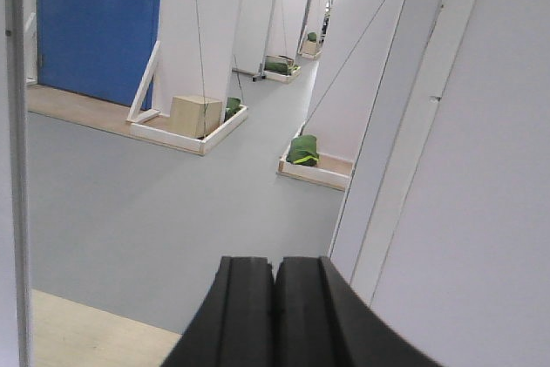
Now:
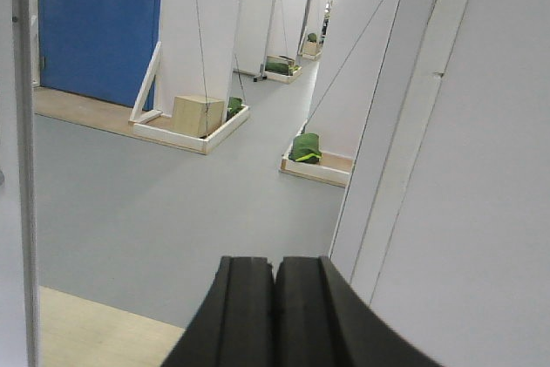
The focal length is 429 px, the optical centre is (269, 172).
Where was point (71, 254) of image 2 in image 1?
[66, 257]
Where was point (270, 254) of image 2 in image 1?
[269, 255]
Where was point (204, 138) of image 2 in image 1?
[201, 138]
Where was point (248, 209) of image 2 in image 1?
[246, 212]
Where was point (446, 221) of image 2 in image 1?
[443, 244]
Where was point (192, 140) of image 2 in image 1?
[189, 141]
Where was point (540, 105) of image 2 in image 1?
[540, 130]
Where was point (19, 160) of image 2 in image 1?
[11, 175]
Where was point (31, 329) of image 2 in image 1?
[23, 341]
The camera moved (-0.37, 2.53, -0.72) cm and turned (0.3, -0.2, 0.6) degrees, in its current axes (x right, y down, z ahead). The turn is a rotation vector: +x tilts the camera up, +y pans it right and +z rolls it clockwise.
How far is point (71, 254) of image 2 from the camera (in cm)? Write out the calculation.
Match in image 1: (66, 257)
Lens distortion: small
Without the rotation = (66, 257) rotated by (-0.3, 0.2, -0.6) degrees = (69, 261)
Disparity in y = 261 − 254 = 7 px, too small to triangulate
Depth by eye ≈ 170.1 cm
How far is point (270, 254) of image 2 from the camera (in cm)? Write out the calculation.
Match in image 1: (269, 255)
Lens distortion: small
Without the rotation = (269, 255) rotated by (-0.3, 0.2, -0.6) degrees = (271, 257)
Disparity in y = 257 − 254 = 3 px, too small to triangulate
Depth by eye ≈ 193.8 cm
